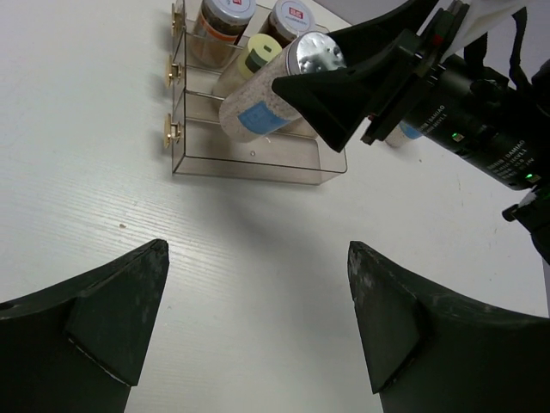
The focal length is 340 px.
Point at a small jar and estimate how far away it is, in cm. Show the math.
Pixel: (222, 21)
Endpoints: (198, 16), (240, 37)
Size in pixels = √((240 - 198)² + (37 - 16)²) = 47 px
Physical size ≈ 5.6 cm
Depth = focal length × physical size / size in pixels = 340 × 5.6 / 47 = 40.5 cm
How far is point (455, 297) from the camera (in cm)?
8.5
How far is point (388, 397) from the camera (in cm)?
9.8
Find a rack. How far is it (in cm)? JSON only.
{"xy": [296, 157], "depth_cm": 50.4}
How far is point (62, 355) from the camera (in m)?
0.075
